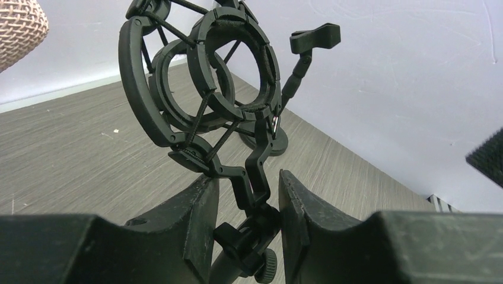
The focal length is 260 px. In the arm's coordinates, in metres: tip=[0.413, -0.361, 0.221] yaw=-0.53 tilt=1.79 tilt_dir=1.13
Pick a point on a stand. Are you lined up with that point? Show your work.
Stand: at (254, 177)
Spot straight below the gripper: (247, 174)
Error right in the image ≈ 0.003 m
Error up in the image ≈ -0.007 m
Image right, in the arm's axes = (cos(yaw), sin(yaw)) = (cos(-0.53), sin(-0.53)) = (0.863, -0.506)
Image up, in the arm's axes = (-sin(yaw), cos(yaw)) = (0.506, 0.863)
Move = error right · image right + error up · image up = 0.003 · (0.863, -0.506) + (-0.007) · (0.506, 0.863) = (-0.001, -0.008) m
New position = tip + move = (0.413, -0.361) + (-0.001, -0.008) = (0.412, -0.369) m
Length of the move = √((-0.001)² + (-0.008)²) = 0.008 m
Lined up (within 0.02 m)? 0.008 < 0.02, so yes
